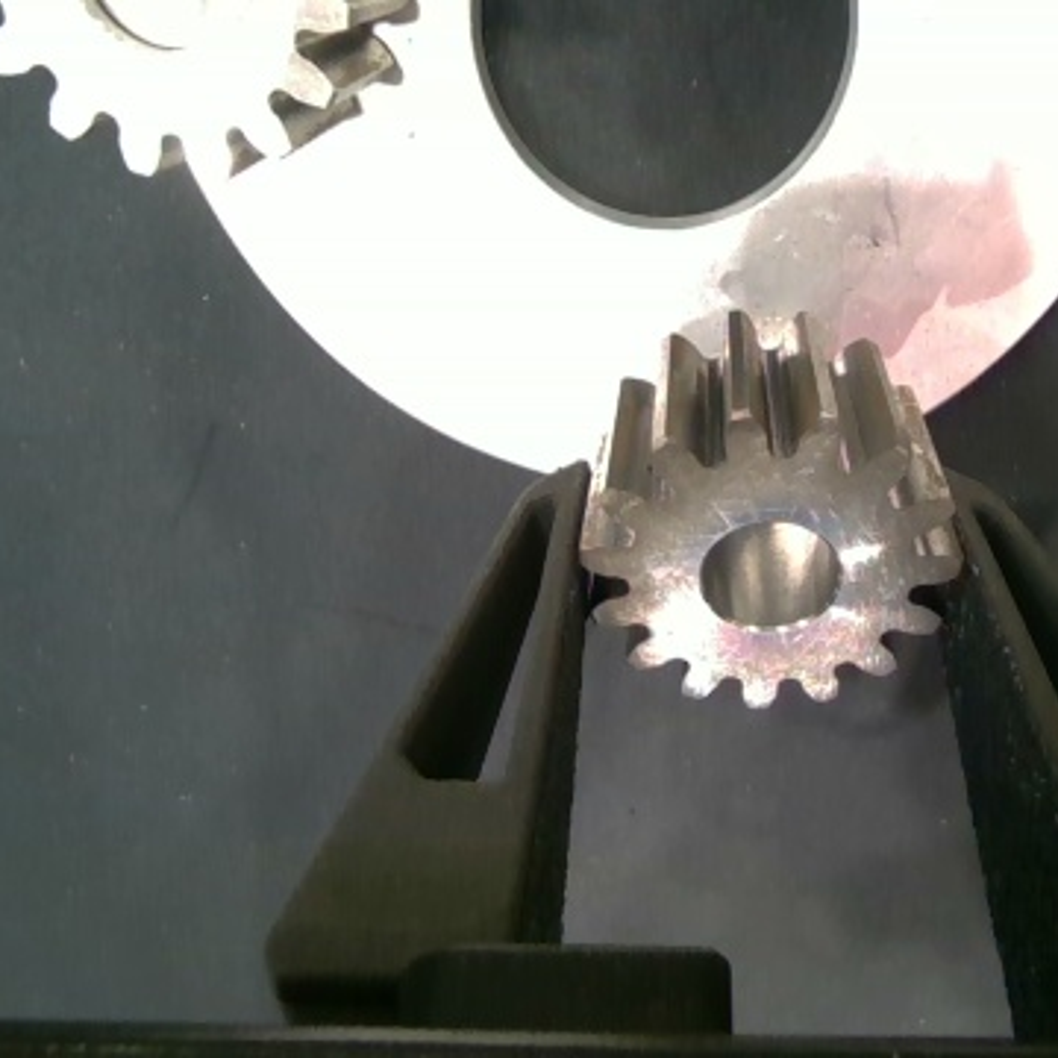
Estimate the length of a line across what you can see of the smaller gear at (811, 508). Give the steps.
Actual span ≈ 3.9 cm
Opposite edges: (589, 508), (953, 508)
Apparent span = 953 − 589 = 364 px
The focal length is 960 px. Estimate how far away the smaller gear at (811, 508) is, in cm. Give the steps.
Depth = focal length × actual span / apparent span = 960 × 3.9 / 364 = 10.3 cm
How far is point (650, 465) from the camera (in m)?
0.103
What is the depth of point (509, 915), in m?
0.067
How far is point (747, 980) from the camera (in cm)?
25.3
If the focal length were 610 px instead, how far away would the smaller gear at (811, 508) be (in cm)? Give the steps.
Depth = focal length × actual span / apparent span = 610 × 3.9 / 364 = 6.5 cm
